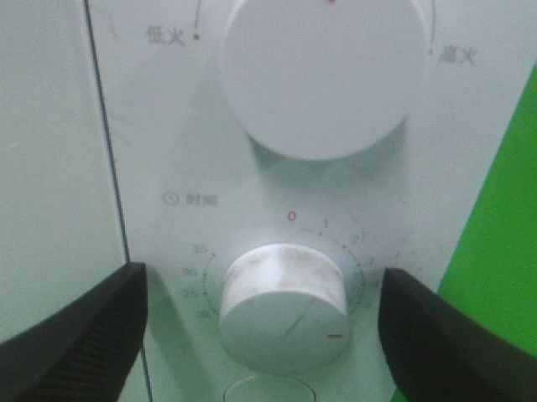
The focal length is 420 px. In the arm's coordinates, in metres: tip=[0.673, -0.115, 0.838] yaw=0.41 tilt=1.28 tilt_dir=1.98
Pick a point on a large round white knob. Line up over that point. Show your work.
Large round white knob: at (323, 75)
Spot straight below the gripper: (269, 294)
Offset right in the image: about 0.008 m
Offset up in the image: about -0.004 m
Image right, in the arm's axes = (cos(yaw), sin(yaw)) = (cos(0.41), sin(0.41)) = (0.917, 0.399)
Image up, in the arm's axes = (-sin(yaw), cos(yaw)) = (-0.399, 0.917)
Move = offset right * image right + offset up * image up = 0.008 * (0.917, 0.399) + (-0.004) * (-0.399, 0.917) = (0.009, 0.000) m
Goal = tip + move = (0.673, -0.115) + (0.009, 0.000) = (0.682, -0.115) m
Distance to move = sqrt(0.009^2 + 0.000^2) = 0.009 m
Lined up before moving (within 0.02 m)? 0.009 < 0.02, so yes
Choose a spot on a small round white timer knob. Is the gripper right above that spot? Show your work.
Small round white timer knob: at (281, 306)
Spot straight below the gripper: (269, 294)
Offset right in the image: about 0.003 m
Offset up in the image: about -0.008 m
Image right, in the arm's axes = (cos(yaw), sin(yaw)) = (cos(0.41), sin(0.41)) = (0.917, 0.399)
Image up, in the arm's axes = (-sin(yaw), cos(yaw)) = (-0.399, 0.917)
Move = offset right * image right + offset up * image up = 0.003 * (0.917, 0.399) + (-0.008) * (-0.399, 0.917) = (0.006, -0.006) m
Goal = tip + move = (0.673, -0.115) + (0.006, -0.006) = (0.679, -0.121) m
Distance to move = sqrt(0.006^2 + (-0.006)^2) = 0.008 m
Lined up (within 0.02 m)? 0.008 < 0.02, so yes
